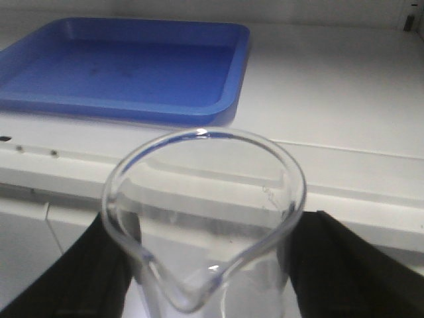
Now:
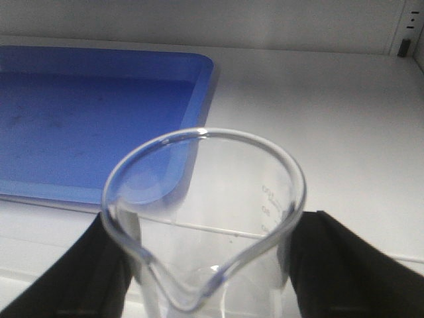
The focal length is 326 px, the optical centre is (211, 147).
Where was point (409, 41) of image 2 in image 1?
[413, 17]
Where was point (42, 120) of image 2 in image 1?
[114, 72]
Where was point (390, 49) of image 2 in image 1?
[397, 24]
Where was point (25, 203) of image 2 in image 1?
[115, 123]
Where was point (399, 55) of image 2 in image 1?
[404, 29]
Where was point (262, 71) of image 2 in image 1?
[288, 41]
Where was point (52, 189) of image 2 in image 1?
[141, 106]
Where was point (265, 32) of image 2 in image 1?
[290, 10]
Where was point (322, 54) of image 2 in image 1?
[339, 29]
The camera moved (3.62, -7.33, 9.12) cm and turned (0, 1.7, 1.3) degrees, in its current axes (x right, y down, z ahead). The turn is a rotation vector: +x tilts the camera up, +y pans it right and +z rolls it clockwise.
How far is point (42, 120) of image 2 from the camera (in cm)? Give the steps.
Same point in image 1: (114, 72)
Lens distortion: small
Without the rotation = (114, 72) rotated by (0, -1.7, -1.3) degrees = (102, 74)
Parallax in x = 102 - 42 = 60 px
Pixels from centre = 102 - 211 = -109 px
Depth = (focal length * move right - pixels from centre * move ahead) / parallax = (326 * 3.62 - (-109) * 9.12) / 60 = (1180.12 - (-994.08)) / 60 = 2174.2 / 60 = 36.2 cm
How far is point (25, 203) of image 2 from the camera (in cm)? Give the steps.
Same point in image 1: (115, 123)
Lens distortion: small
Without the rotation = (115, 123) rotated by (0, -1.7, -1.3) degrees = (104, 125)
Parallax in x = 104 - 25 = 79 px
Pixels from centre = 104 - 211 = -107 px
Depth = (focal length * move right - pixels from centre * move ahead) / parallax = (326 * 3.62 - (-107) * 9.12) / 79 = (1180.12 - (-975.84)) / 79 = 2155.96 / 79 = 27.3 cm
